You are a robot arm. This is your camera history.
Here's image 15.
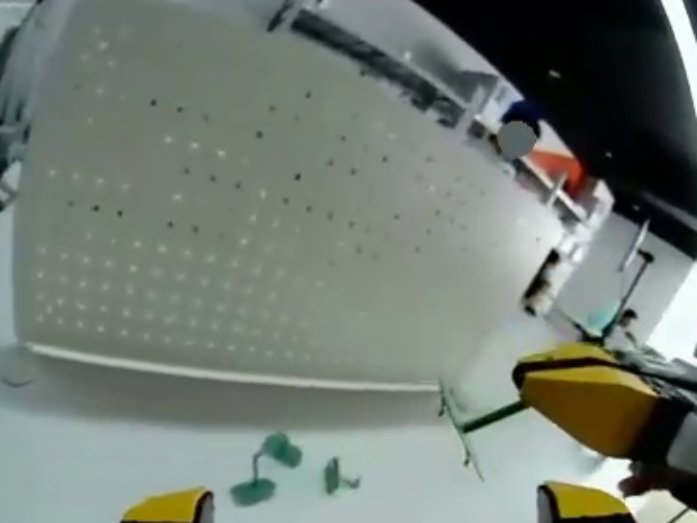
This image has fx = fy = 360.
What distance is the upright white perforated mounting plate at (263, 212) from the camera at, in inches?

13.7 inches

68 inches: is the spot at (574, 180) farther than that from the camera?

yes

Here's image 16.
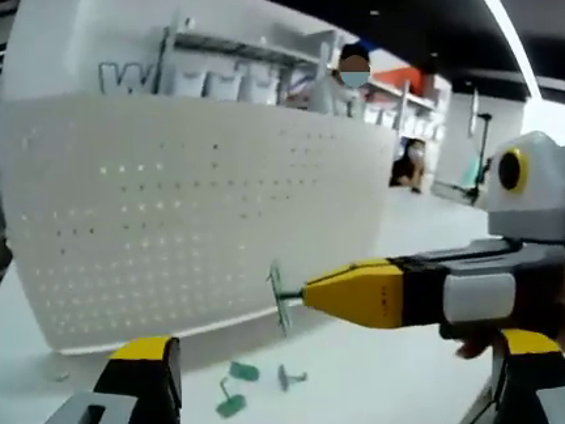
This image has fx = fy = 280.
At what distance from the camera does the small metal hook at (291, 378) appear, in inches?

14.1 inches

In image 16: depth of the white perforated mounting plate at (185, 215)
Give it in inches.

14.7 inches

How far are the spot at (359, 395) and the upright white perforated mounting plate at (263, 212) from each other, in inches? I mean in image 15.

11.9 inches

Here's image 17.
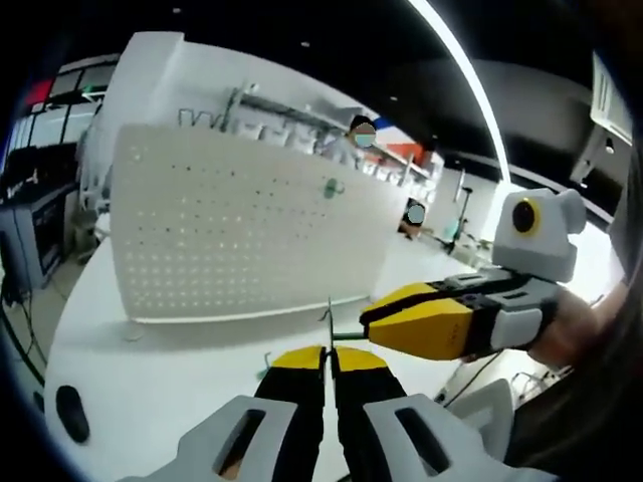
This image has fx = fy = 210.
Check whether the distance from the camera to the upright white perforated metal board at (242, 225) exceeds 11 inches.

yes

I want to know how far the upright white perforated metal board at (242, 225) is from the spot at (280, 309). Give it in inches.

9.4 inches

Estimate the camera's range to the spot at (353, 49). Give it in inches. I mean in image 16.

59.3 inches

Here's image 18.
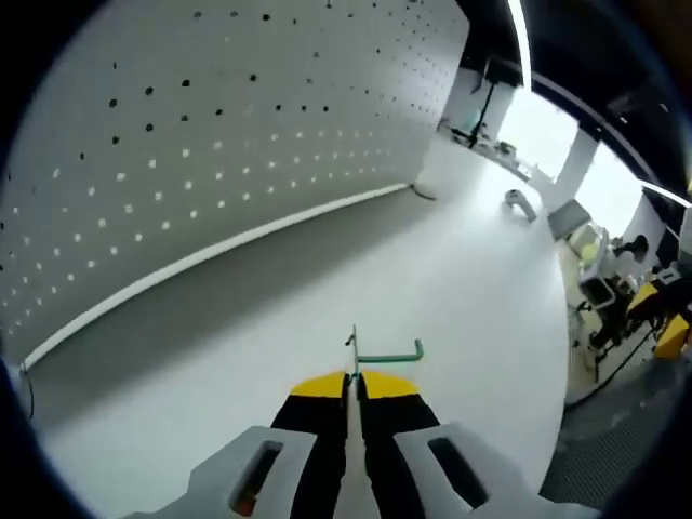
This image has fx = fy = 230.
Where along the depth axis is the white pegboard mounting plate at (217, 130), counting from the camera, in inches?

4.9 inches

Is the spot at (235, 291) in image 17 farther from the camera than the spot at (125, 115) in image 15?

yes

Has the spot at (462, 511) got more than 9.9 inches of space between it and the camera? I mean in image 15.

yes

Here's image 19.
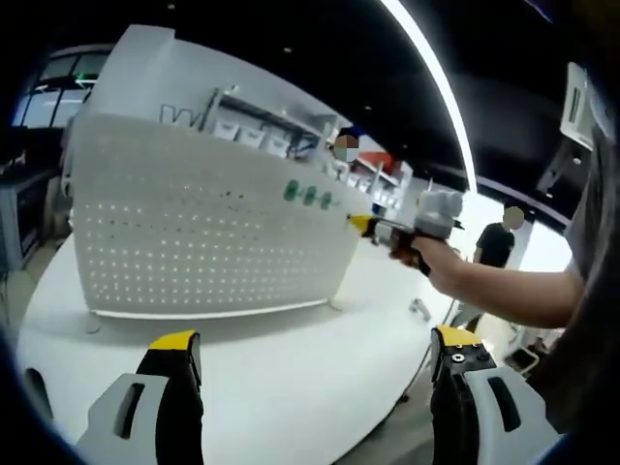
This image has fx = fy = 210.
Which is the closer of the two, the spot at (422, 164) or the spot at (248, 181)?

the spot at (248, 181)

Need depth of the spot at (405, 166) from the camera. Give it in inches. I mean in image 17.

136.6 inches

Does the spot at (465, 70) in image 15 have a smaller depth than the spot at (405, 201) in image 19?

yes

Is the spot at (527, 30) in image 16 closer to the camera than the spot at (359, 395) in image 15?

no

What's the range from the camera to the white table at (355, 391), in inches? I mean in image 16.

13.2 inches

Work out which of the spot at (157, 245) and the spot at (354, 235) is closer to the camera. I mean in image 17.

the spot at (157, 245)

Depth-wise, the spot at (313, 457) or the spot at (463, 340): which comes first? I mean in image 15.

the spot at (313, 457)

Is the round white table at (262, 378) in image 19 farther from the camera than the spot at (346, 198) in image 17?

no

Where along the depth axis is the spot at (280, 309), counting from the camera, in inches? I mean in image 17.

19.6 inches

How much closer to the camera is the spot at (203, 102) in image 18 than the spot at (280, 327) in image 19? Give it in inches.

14.3 inches

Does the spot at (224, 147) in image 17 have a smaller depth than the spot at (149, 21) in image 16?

yes

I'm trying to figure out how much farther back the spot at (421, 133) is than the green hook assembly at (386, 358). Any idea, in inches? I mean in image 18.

6.6 inches

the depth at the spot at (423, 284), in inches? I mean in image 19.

48.8 inches

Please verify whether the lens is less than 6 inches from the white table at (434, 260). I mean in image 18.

no

